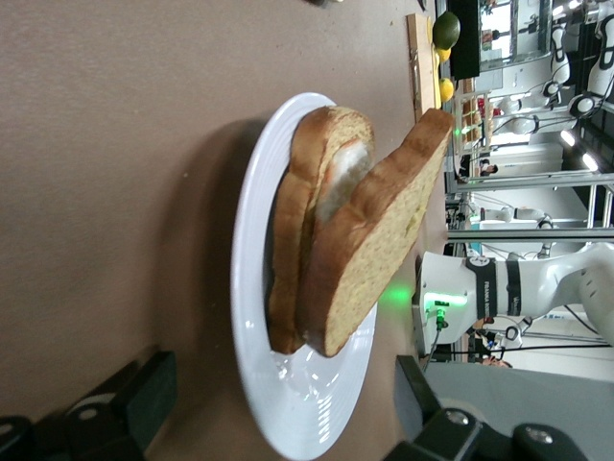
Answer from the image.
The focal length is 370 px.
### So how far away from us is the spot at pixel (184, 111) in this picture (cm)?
17.1 cm.

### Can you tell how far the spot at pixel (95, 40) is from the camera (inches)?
5.2 in.

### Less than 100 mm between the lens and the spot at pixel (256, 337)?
No.

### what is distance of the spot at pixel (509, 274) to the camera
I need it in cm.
69.2 cm.

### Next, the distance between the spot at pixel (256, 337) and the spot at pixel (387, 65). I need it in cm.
50.9 cm.

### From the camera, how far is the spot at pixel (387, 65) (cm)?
55.3 cm.

